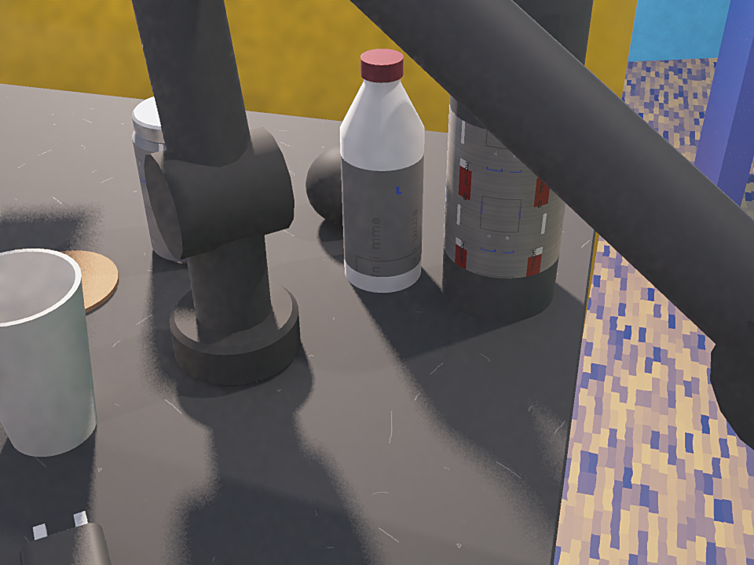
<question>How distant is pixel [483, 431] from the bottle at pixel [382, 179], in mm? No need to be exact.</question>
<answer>193 mm</answer>
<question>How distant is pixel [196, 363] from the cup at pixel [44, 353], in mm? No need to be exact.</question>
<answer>117 mm</answer>
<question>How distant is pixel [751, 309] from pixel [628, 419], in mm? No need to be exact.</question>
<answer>1560 mm</answer>
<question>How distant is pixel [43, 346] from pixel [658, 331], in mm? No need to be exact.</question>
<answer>1831 mm</answer>
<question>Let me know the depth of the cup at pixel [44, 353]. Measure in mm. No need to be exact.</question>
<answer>507 mm</answer>
